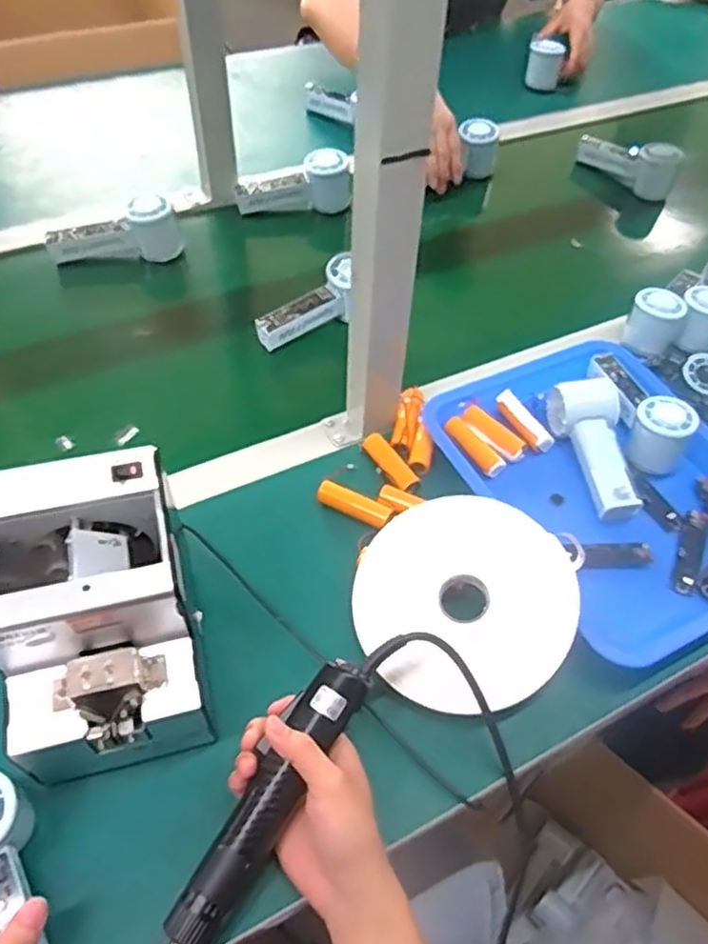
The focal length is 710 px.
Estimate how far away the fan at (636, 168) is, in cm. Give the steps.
Edge pixels: (575, 160), (679, 171)
Real size ≈ 15.5 cm
Size in pixels = √((679 − 575)² + (171 − 160)²) = 105 px
Depth = focal length × real size ÷ size in pixels = 710 × 15.5 ÷ 105 = 104.8 cm
